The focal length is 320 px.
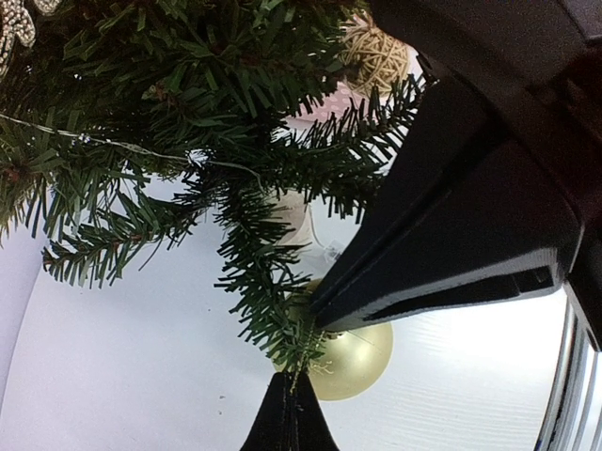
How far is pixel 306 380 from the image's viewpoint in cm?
8.5

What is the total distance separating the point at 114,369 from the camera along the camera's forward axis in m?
0.320

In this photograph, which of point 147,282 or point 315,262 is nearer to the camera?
point 315,262

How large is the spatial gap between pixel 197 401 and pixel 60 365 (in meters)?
0.227

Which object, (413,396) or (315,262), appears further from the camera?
(315,262)

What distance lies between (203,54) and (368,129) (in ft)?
0.265

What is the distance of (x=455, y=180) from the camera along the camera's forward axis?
6.1 cm

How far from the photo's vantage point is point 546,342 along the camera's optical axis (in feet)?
0.800

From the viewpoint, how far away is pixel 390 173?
2.93 inches

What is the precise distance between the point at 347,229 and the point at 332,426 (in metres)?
0.201

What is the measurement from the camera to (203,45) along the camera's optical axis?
0.070 meters

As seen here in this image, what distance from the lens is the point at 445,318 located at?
279 millimetres

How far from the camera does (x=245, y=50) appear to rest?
73 millimetres

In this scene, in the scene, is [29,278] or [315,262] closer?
[315,262]

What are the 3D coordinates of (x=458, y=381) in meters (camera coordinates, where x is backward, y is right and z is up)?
(-0.253, 0.160, -0.155)

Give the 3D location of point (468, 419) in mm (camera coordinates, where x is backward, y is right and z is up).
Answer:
(-235, 170, -192)

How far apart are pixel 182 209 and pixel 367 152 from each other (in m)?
0.081

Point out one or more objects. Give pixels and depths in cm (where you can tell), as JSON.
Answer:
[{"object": "thin light wire", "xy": [113, 144]}, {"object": "gold bauble", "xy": [356, 365], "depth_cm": 13.5}, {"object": "twine ball", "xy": [377, 54]}]
